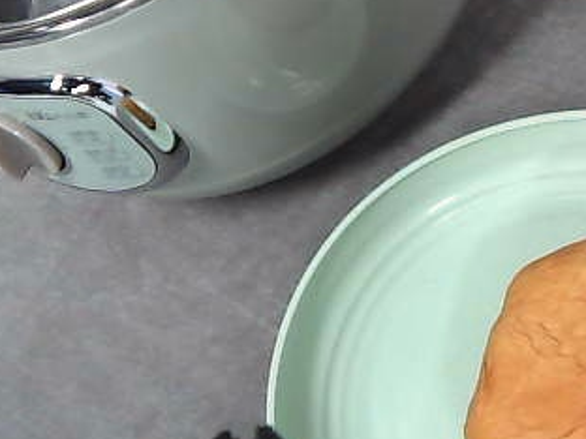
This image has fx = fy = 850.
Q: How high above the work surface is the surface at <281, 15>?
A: 9.9 centimetres
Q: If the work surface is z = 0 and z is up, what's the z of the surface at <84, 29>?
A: 12.9 centimetres
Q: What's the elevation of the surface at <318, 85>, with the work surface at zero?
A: 6.3 centimetres
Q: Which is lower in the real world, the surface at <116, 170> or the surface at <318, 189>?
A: The surface at <318, 189>
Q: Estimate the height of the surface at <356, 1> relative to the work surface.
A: 8.2 centimetres
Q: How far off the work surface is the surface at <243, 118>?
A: 6.9 centimetres
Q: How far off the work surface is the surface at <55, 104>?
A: 10.7 centimetres
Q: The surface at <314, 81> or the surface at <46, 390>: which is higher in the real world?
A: The surface at <314, 81>
